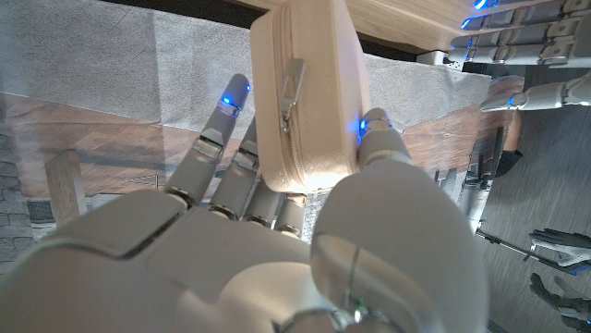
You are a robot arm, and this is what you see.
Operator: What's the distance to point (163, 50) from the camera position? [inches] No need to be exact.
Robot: Approx. 16 inches
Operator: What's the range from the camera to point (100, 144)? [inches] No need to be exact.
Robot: Approx. 16 inches
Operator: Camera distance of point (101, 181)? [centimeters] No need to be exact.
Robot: Approx. 43 centimeters
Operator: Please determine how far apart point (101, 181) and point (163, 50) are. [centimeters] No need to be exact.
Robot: Approx. 28 centimeters
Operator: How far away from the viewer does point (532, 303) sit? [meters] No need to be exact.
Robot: Approx. 1.40 meters
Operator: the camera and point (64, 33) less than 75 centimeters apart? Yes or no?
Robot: Yes
